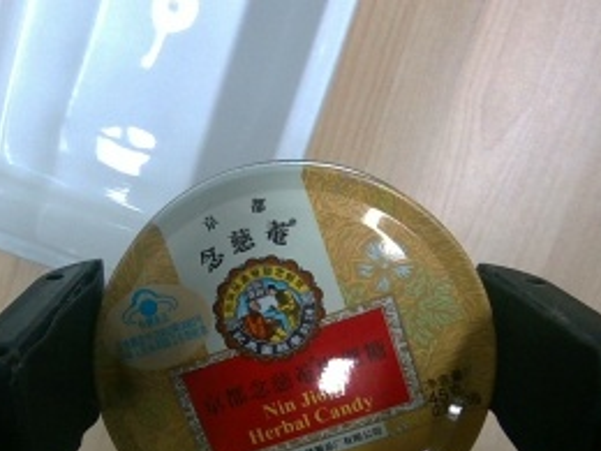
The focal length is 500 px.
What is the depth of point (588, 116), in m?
0.237
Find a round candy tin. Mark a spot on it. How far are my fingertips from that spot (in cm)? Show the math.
Where the fingertips would meet: at (285, 306), depth: about 11.2 cm
Round candy tin: at (297, 341), depth: about 8.3 cm
Forward = object depth - fingertip depth = 8.3 - 11.2 = -2.9 cm
Right of the fingertips: about -0.1 cm
Down from the fingertips: about 0.4 cm
Distance = sqrt(forward^2 + right^2 + down^2) = sqrt((-2.9)^2 + (-0.1)^2 + 0.4^2) = 2.9 cm
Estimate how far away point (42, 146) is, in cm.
26.9
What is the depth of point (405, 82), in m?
0.245
